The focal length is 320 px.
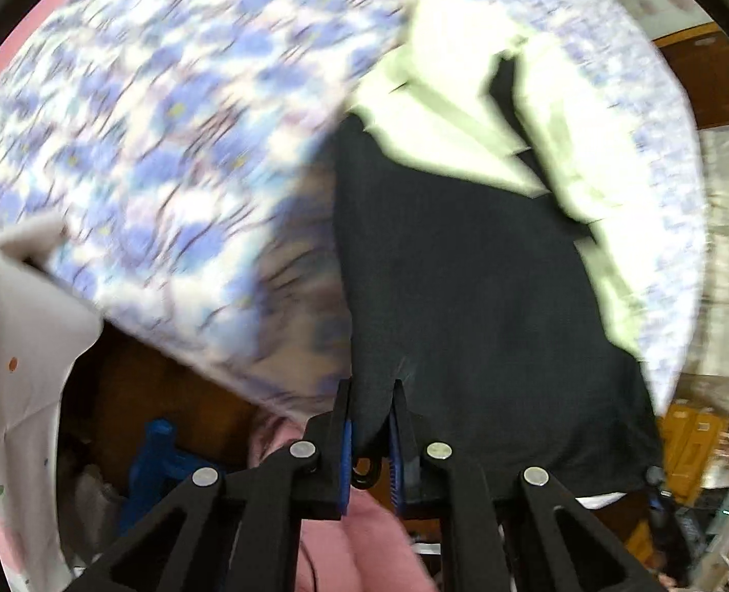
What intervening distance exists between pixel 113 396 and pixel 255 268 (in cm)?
88.4

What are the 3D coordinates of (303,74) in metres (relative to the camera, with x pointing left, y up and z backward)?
(0.054, 0.198, -0.226)

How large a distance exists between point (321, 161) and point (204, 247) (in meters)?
0.12

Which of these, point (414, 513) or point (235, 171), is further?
point (235, 171)

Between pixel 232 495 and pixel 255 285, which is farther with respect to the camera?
pixel 255 285

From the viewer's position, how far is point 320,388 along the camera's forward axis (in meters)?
0.26

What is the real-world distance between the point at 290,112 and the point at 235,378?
22.8 centimetres

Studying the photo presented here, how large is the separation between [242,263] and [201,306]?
1.84 inches

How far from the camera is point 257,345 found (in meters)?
0.24

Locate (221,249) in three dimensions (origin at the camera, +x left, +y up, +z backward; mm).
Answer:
(109, 36, -221)

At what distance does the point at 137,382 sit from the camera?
72.6 centimetres

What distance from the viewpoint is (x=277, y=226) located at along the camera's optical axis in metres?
0.23

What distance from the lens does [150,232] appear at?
20.3 cm

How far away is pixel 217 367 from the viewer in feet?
0.77

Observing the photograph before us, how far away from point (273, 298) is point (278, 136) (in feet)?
0.43

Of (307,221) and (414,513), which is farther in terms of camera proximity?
(307,221)

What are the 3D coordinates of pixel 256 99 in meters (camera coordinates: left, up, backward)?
(0.090, 0.166, -0.214)

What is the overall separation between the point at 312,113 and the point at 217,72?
98mm

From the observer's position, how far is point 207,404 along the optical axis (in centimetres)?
78.4

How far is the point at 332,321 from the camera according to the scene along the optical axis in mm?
251

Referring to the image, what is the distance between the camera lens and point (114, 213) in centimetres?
19.0
